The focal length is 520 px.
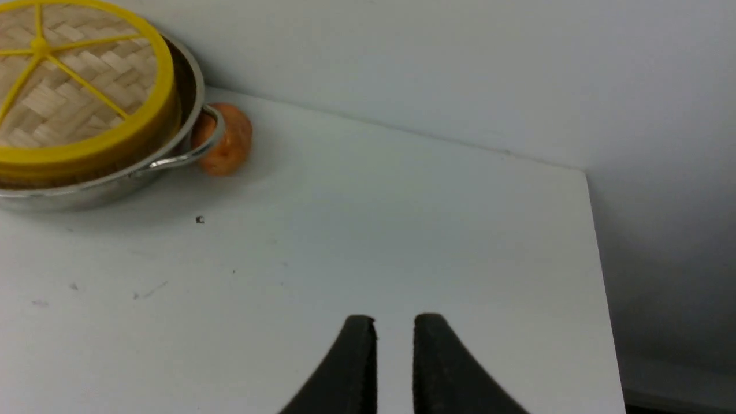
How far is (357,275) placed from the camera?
0.535 m

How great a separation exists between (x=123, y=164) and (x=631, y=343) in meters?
1.004

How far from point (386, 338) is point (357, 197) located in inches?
6.76

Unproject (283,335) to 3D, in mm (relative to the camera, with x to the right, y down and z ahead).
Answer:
(-77, 119, 483)

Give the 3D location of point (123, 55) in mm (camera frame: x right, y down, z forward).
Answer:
(-240, -149, 526)

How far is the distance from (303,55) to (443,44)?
0.532 feet

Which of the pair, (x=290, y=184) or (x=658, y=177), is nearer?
(x=290, y=184)

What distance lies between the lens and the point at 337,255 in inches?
21.48

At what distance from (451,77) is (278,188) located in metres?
0.236

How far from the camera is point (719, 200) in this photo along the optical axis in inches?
27.26

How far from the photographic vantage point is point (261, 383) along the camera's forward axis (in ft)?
1.487

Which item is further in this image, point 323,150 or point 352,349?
point 323,150

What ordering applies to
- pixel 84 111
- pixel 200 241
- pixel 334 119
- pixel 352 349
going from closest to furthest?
pixel 352 349 < pixel 84 111 < pixel 200 241 < pixel 334 119

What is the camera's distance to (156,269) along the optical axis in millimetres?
502

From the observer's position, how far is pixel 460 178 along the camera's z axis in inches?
25.28

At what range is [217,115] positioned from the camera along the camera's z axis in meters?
0.528

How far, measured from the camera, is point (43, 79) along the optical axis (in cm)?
48.3

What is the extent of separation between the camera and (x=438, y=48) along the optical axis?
0.579m

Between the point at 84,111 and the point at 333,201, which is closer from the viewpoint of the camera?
the point at 84,111

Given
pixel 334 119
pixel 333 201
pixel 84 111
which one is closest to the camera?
pixel 84 111

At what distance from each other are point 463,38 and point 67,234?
0.444 m

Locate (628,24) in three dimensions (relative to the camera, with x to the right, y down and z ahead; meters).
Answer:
(0.256, -0.179, 0.516)

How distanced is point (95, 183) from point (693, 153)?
0.658 metres
